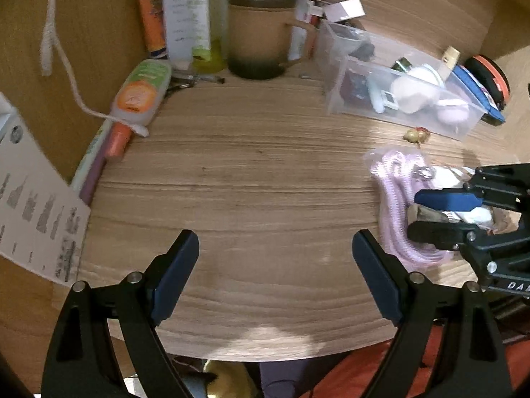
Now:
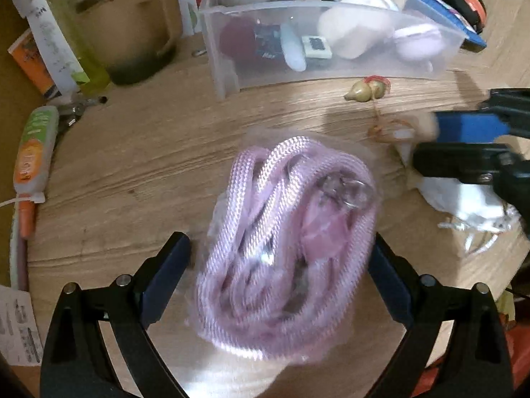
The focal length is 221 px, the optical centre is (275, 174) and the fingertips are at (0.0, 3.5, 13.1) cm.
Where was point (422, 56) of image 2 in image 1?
[452, 121]
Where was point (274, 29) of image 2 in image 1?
[362, 79]
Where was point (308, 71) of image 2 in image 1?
[381, 114]
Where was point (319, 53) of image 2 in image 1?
[391, 104]
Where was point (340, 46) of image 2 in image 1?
[402, 103]
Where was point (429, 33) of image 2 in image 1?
[461, 106]
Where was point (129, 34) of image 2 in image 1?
[270, 42]
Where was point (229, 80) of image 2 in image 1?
[337, 104]
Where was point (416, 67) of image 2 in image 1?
[447, 128]
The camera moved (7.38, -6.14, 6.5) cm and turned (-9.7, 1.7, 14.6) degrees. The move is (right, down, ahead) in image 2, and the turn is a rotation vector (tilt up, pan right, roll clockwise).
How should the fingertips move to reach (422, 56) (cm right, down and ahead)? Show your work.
In image 1: (452, 121)
Lens distortion: too large to triangulate
Estimated depth ≈ 15.9 cm
Right of the camera ≈ 14.4 cm
Down from the camera ≈ -11.7 cm
Offset = (right, down, depth) - fingertips = (14.4, -11.7, 15.9) - (0.0, 3.5, 13.1) = (14.4, -15.2, 2.8) cm
Would the fingertips close on that exact spot? no
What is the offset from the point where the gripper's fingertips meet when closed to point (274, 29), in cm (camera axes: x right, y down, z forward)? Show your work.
In image 1: (362, 79)
Lens distortion: too large to triangulate
Estimated depth ≈ 12.3 cm
Right of the camera ≈ -0.1 cm
Down from the camera ≈ -9.5 cm
Offset = (right, down, depth) - fingertips = (-0.1, -9.5, 12.3) - (0.0, 3.5, 13.1) = (-0.1, -13.0, -0.8) cm
Would the fingertips close on that exact spot? no
